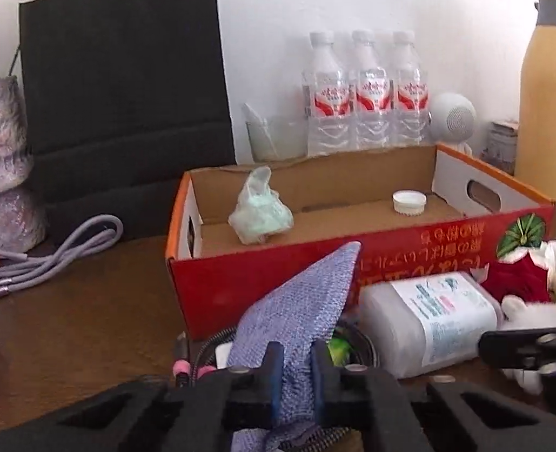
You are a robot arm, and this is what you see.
The real-world distance between the point at 233,218 and the point at 161,0 is approximately 10.5 in.
The real-world distance between the point at 36,201 and the point at 66,196 is approximately 3.4 in.
The real-world distance between the point at 195,125 and the point at 13,368 is approximately 12.7 in.
Depth-wise, of the point at 13,368 and the point at 195,125, the nearer is the point at 13,368.
